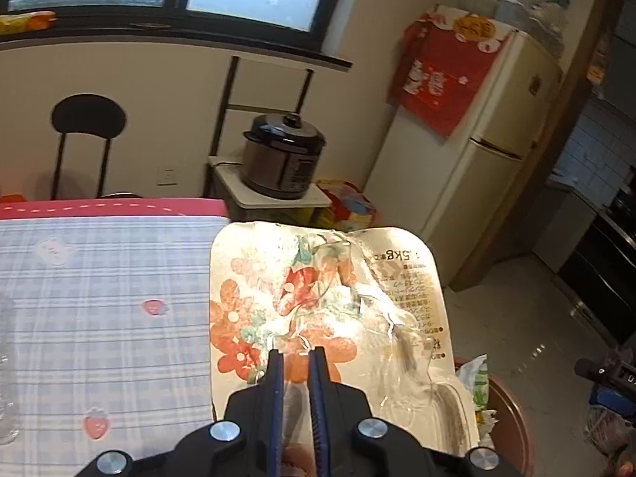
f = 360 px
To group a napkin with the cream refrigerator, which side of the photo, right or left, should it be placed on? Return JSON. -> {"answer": "right"}
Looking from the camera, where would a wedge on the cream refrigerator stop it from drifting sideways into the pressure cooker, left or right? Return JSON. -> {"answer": "left"}
